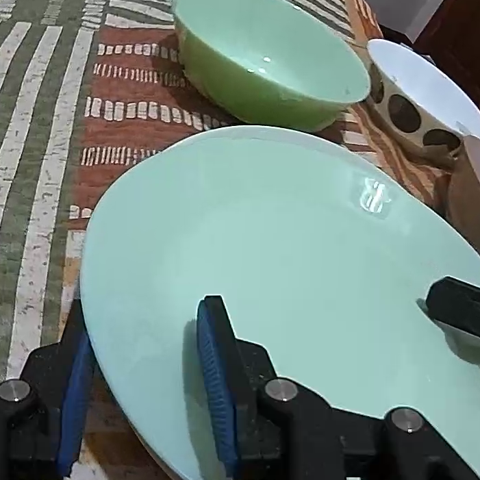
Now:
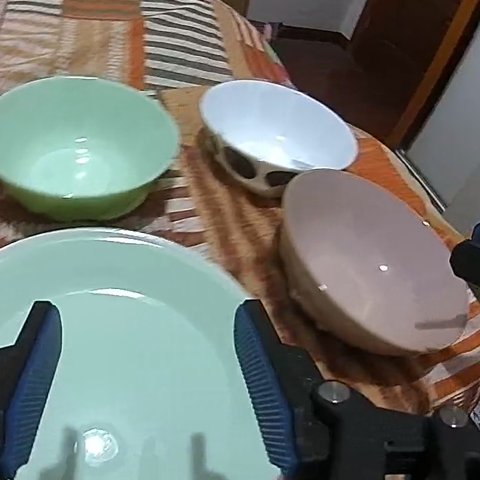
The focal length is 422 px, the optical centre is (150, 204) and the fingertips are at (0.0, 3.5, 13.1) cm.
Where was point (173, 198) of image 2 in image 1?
[348, 131]
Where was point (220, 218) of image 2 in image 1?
[391, 160]
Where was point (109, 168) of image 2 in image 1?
[300, 81]
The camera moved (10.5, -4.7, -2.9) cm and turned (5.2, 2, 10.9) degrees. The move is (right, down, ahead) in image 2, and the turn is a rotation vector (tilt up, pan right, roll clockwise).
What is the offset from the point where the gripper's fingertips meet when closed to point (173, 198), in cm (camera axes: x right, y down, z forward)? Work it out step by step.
In image 1: (348, 131)
Lens distortion: too large to triangulate
Estimated depth ~ 31.4 cm
Right of the camera = (x - centre x) * depth / focal length = (173 - 150) * 31.4 / 422 = 1.7 cm
Down from the camera = (y - centre y) * depth / focal length = (198 - 204) * 31.4 / 422 = -0.4 cm
From the fingertips = (right, down, depth) - fingertips = (1.7, -0.4, 31.4) - (0.0, 3.5, 13.1) = (1.7, -3.9, 18.3) cm
Between the fingers? no
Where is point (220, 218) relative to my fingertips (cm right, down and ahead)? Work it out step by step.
In image 1: (391, 160)
Lens distortion: too large to triangulate
Estimated depth ~ 29.9 cm
Right of the camera = (x - centre x) * depth / focal length = (220 - 150) * 29.9 / 422 = 5.0 cm
Down from the camera = (y - centre y) * depth / focal length = (218 - 204) * 29.9 / 422 = 1.0 cm
From the fingertips = (right, down, depth) - fingertips = (5.0, 1.0, 29.9) - (0.0, 3.5, 13.1) = (5.0, -2.5, 16.8) cm
Between the fingers? no
